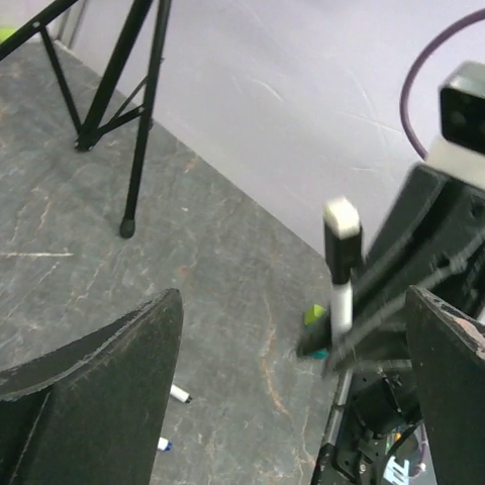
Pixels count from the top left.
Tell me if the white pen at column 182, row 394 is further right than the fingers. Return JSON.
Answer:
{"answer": false}
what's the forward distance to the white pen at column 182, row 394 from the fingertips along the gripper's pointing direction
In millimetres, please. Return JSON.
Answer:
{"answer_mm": 86}
